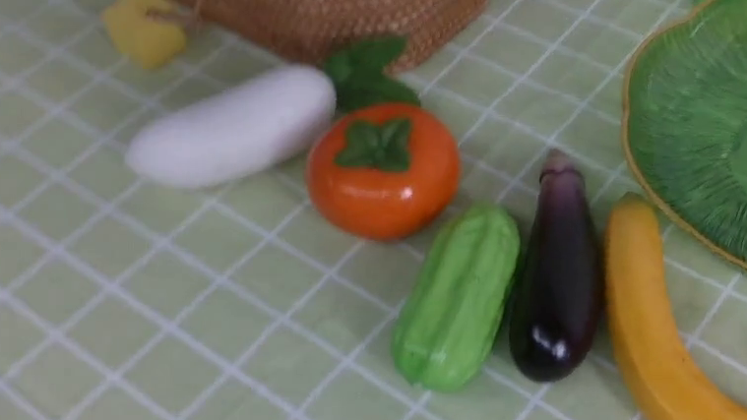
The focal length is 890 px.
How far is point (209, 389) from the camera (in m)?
0.474
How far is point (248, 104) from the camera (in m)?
0.512
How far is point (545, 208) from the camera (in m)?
0.495
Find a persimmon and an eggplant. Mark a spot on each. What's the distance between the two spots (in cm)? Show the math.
Persimmon: at (385, 161), depth ≈ 48.3 cm
Eggplant: at (560, 282), depth ≈ 45.9 cm
Gap in the image plane ≈ 11.4 cm
Depth gap = 48.3 - 45.9 = 2.4 cm
Straight-line distance = sqrt(gap in the image plane^2 + depth gap^2) = sqrt(11.4^2 + 2.4^2) = 11.6 cm
